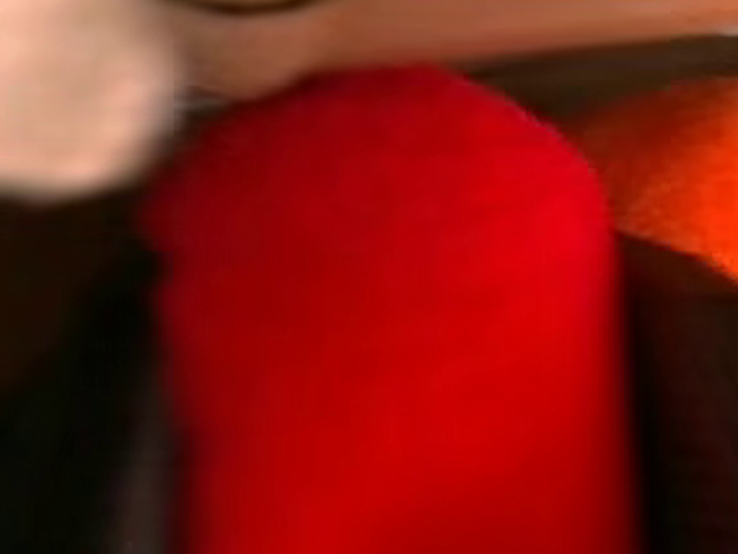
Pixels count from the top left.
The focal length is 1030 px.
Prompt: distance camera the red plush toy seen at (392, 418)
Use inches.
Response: ~2.8 in.

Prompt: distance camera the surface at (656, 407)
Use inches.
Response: ~2.9 in.

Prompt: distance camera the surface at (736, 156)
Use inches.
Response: ~4.4 in.

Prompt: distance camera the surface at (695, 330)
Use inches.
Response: ~2.8 in.

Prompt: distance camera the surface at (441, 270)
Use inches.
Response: ~2.8 in.

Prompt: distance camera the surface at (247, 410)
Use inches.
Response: ~2.9 in.

